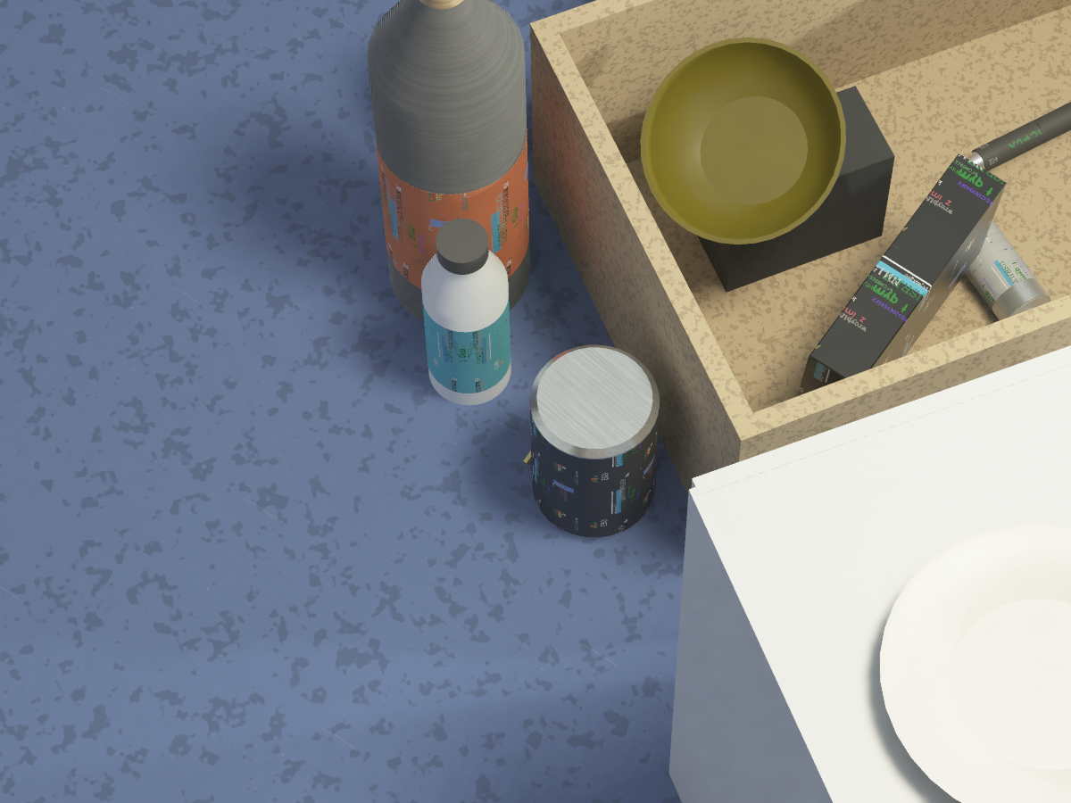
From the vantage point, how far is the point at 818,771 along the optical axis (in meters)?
1.40

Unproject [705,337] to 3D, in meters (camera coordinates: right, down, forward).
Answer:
(0.094, -0.035, 1.724)

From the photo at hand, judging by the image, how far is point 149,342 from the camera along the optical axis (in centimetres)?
192.3

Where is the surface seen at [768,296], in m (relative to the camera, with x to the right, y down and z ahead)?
(0.144, -0.065, 1.930)

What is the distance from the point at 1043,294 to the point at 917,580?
50.5 cm

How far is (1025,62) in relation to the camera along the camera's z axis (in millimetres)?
2012

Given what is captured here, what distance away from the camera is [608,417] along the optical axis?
1769 mm

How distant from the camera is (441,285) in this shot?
70.80 inches

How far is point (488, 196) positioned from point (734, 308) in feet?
0.67

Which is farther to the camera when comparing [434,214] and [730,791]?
[434,214]

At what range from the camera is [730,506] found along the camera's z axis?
1466mm

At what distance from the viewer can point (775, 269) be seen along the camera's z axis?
76.00 inches

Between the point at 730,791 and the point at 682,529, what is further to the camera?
the point at 682,529

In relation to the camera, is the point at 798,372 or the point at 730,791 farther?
the point at 798,372

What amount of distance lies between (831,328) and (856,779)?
17.18 inches

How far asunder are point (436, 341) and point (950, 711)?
530 millimetres

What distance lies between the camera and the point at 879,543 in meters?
1.46
